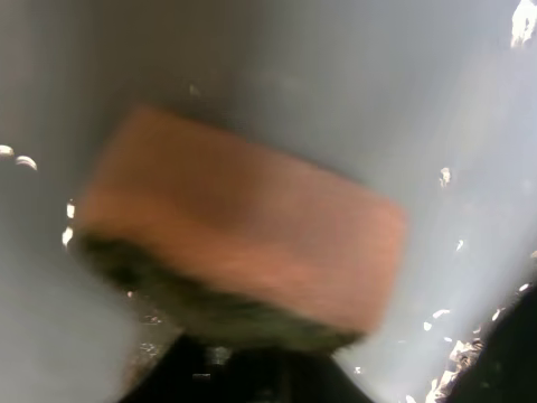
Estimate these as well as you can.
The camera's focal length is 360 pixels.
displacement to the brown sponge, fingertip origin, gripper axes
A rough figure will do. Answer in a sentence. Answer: The move is 0 cm left, 4 cm up and 1 cm back.
